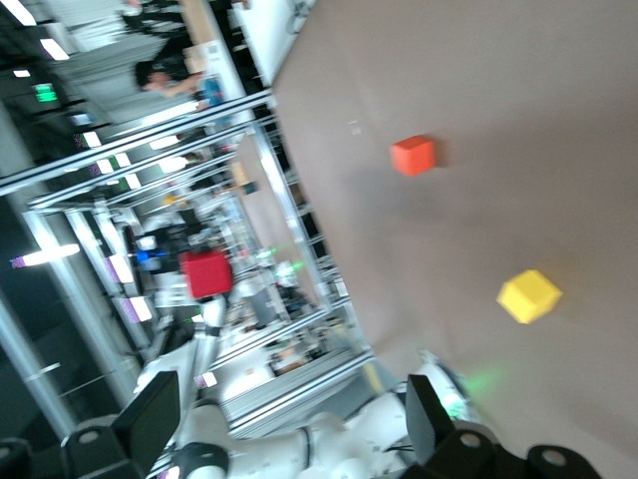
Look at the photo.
If the image were spun a whole turn in its own plane, would the orange cube located at [413, 154] lie to the right or left of the yellow cube located at [528, 296]? Left.
Which way should the wrist shift in the image, left or right, to go from hovering above the orange cube located at [413, 154] to hovering above the yellow cube located at [528, 296]? Right.
